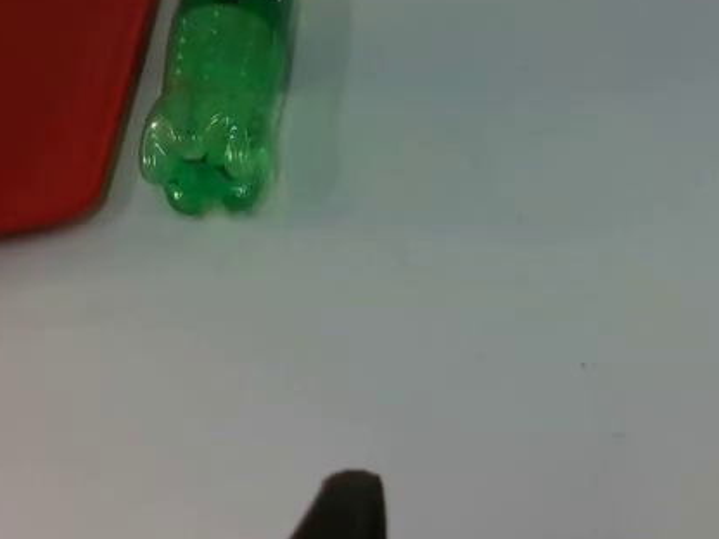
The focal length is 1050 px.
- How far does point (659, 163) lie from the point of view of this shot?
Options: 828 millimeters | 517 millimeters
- 517 millimeters
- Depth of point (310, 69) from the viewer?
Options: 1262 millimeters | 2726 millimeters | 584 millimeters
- 584 millimeters
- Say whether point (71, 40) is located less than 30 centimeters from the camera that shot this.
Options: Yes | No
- No
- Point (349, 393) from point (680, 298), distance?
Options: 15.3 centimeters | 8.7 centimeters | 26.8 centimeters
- 15.3 centimeters
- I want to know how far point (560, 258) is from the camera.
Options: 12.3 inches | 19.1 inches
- 19.1 inches
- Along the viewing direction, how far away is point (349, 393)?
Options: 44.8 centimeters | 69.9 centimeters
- 44.8 centimeters
